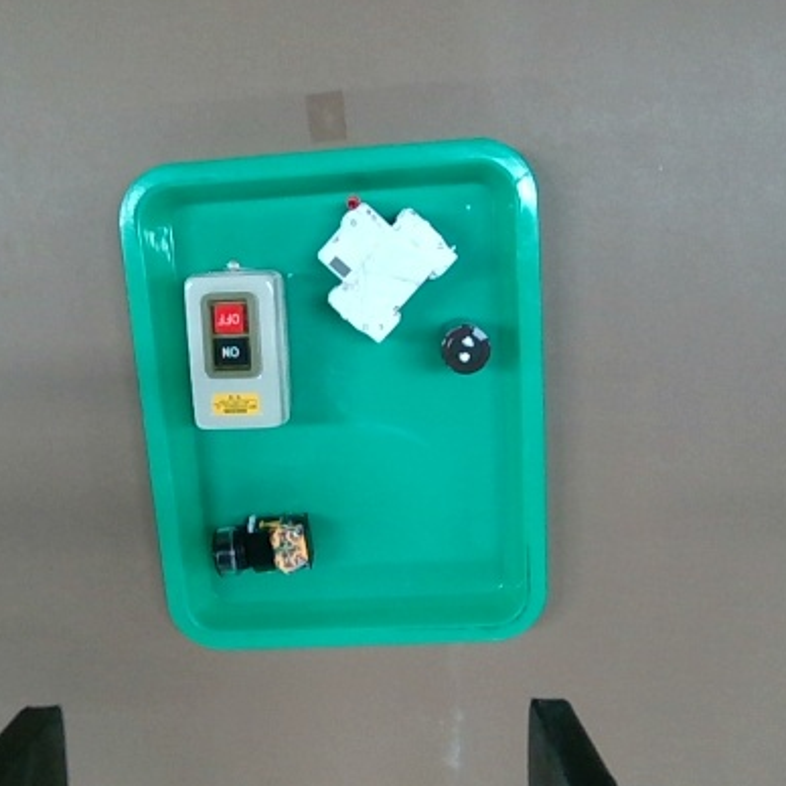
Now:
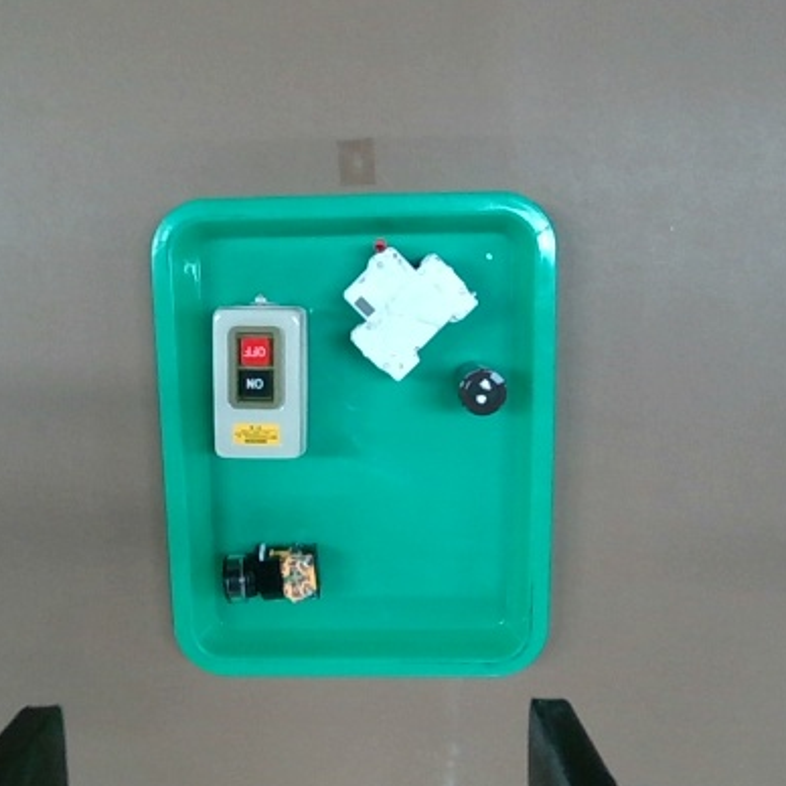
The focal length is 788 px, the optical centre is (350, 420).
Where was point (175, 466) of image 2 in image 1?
[157, 441]
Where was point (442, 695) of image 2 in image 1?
[443, 661]
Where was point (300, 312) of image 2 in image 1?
[274, 277]
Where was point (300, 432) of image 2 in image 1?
[281, 400]
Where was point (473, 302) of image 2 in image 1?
[452, 257]
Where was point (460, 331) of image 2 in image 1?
[442, 287]
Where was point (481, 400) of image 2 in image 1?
[464, 358]
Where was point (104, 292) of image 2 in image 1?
[77, 267]
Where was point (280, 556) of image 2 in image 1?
[270, 527]
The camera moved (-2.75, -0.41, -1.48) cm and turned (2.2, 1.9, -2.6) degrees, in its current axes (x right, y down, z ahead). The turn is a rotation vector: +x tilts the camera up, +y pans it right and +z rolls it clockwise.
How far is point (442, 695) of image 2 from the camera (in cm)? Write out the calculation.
Match in image 1: (443, 661)
Lens distortion: small
Without the rotation = (443, 661) rotated by (-2.2, -1.9, 2.6) degrees = (406, 697)
Disparity in x = 406 − 442 = -36 px
Pixels from centre = 406 − 350 = 56 px
Depth = (focal length × move right − pixels from centre × move ahead) / disparity = (788 × (-2.75) − 56 × (-1.48)) / (-36) = (-2167 − (-82.88)) / (-36) = -2084.12 / (-36) = 57.9 cm
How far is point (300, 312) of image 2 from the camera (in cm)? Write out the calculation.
Match in image 1: (274, 277)
Lens distortion: small
Without the rotation = (274, 277) rotated by (-2.2, -1.9, 2.6) degrees = (254, 304)
Disparity in x = 254 − 300 = -46 px
Pixels from centre = 254 − 350 = -96 px
Depth = (focal length × move right − pixels from centre × move ahead) / disparity = (788 × (-2.75) − (-96) × (-1.48)) / (-46) = (-2167 − 142.08) / (-46) = -2309.08 / (-46) = 50.2 cm
